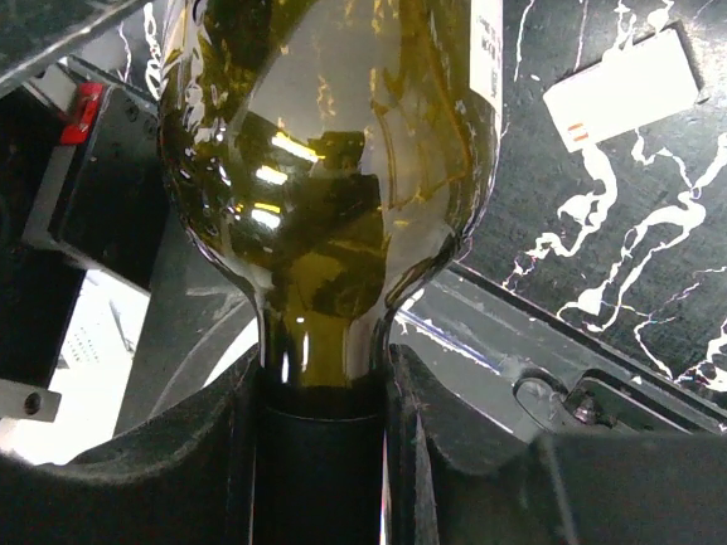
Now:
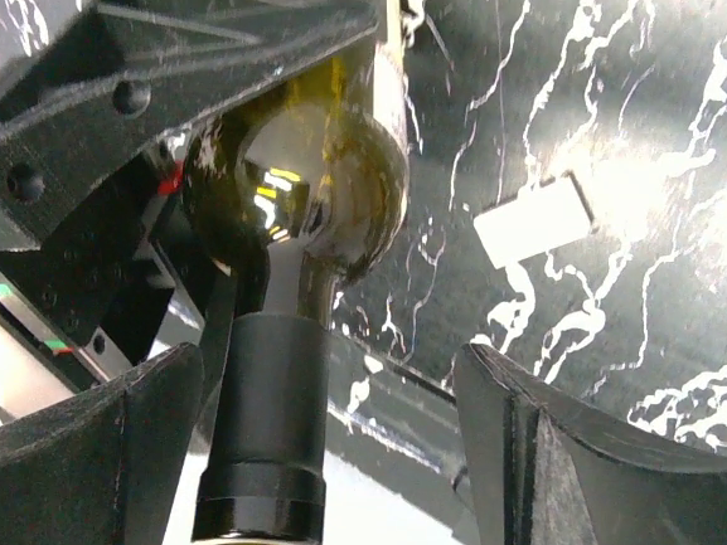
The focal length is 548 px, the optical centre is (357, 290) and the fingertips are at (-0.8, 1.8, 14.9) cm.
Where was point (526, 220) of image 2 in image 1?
[612, 90]
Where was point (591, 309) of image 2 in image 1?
[688, 201]
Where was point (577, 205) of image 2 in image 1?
[682, 67]
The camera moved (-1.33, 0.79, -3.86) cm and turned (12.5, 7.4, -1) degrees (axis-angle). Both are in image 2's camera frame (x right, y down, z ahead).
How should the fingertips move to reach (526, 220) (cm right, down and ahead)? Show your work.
Match in image 1: (612, 90)
Lens distortion: small
With the camera's turn undone = (612, 90) rotated by (-12.5, -7.4, 1) degrees = (522, 227)
Shift in y = 227 - 220 = 7 px, too small to triangulate
Estimated depth ≈ 30.3 cm
Right of the camera = (x - centre x) × depth / focal length = (526 - 357) × 30.3 / 548 = 9.3 cm
Down from the camera = (y - centre y) × depth / focal length = (220 - 290) × 30.3 / 548 = -3.9 cm
From the fingertips = (right, down, depth) - fingertips = (9.3, -3.9, 30.3) - (-0.8, 1.8, 14.9) = (10.1, -5.7, 15.4) cm
Between the fingers? no
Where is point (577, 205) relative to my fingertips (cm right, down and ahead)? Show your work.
Match in image 1: (682, 67)
Lens distortion: small
With the camera's turn undone = (682, 67) rotated by (-12.5, -7.4, 1) degrees = (580, 211)
Shift in y = 211 - 205 = 6 px, too small to triangulate
Estimated depth ≈ 28.8 cm
Right of the camera = (x - centre x) × depth / focal length = (577 - 357) × 28.8 / 548 = 11.6 cm
Down from the camera = (y - centre y) × depth / focal length = (205 - 290) × 28.8 / 548 = -4.5 cm
From the fingertips = (right, down, depth) - fingertips = (11.6, -4.5, 28.8) - (-0.8, 1.8, 14.9) = (12.4, -6.3, 13.9) cm
Between the fingers? no
